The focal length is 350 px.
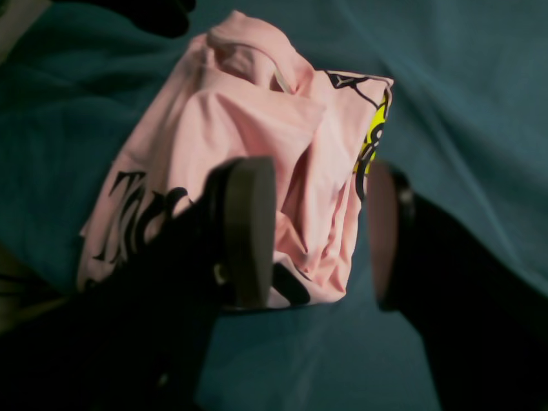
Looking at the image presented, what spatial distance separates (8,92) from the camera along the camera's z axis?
1.581 feet

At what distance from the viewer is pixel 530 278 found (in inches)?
7.64

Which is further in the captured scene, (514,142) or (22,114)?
(22,114)

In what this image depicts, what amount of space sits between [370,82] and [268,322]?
0.645 feet

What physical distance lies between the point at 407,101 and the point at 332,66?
8.0cm

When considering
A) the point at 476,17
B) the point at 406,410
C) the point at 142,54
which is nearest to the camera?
the point at 406,410

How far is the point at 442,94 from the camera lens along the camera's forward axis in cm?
25.9

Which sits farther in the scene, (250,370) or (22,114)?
(22,114)

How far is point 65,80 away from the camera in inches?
17.67

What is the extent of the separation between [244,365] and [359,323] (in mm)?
80

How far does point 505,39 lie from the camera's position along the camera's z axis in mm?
254

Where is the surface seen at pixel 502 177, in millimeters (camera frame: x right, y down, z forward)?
(153, -18, 220)

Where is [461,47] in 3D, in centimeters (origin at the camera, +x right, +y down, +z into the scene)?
(15.2, -12.8, 26.6)

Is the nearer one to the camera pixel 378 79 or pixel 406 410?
pixel 406 410

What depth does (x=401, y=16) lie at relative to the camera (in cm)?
29.9

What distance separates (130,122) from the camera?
15.10 inches

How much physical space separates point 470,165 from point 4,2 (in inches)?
28.44

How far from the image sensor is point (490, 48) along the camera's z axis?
10.07 inches

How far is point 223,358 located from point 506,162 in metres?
0.232

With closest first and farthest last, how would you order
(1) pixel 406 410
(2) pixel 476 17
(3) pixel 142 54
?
1. (1) pixel 406 410
2. (2) pixel 476 17
3. (3) pixel 142 54

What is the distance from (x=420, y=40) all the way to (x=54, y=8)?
0.503 metres

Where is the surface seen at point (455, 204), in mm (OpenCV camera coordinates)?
(123, -1, 226)

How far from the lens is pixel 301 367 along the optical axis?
224 millimetres
